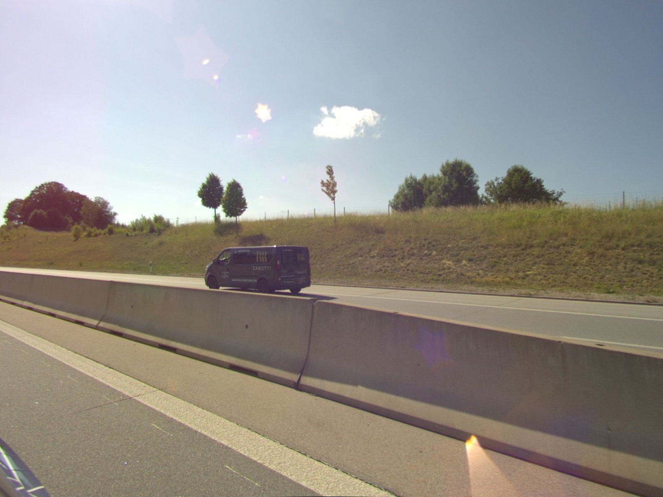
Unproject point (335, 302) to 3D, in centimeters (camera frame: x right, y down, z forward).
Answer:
(12, 174, 1357)

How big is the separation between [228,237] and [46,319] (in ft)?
108

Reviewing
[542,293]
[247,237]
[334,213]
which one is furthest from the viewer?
[247,237]

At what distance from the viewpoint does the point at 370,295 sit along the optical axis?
15.8m

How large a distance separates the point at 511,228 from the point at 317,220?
62.0 feet

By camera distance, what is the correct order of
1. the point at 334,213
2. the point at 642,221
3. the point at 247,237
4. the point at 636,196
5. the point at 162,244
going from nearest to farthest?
the point at 642,221, the point at 636,196, the point at 334,213, the point at 247,237, the point at 162,244

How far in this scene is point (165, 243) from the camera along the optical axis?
4942 centimetres

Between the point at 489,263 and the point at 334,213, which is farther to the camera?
the point at 334,213

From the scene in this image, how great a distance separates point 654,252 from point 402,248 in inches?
481

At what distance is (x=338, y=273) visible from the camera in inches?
531

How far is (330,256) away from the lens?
1371cm

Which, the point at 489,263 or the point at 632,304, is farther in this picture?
the point at 489,263

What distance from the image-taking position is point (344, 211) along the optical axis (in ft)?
129

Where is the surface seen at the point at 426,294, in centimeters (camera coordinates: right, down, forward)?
(367, 173, 1601)

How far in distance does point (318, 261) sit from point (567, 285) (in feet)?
35.0

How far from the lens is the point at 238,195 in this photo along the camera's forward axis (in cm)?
4130

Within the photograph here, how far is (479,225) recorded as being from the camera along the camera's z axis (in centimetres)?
2510

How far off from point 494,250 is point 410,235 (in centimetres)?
639

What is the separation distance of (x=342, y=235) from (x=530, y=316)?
68.8ft

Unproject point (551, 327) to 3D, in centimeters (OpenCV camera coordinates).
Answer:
(470, 165, 887)

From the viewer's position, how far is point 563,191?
199ft

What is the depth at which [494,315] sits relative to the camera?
10.4m

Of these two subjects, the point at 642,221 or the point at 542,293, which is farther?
the point at 642,221
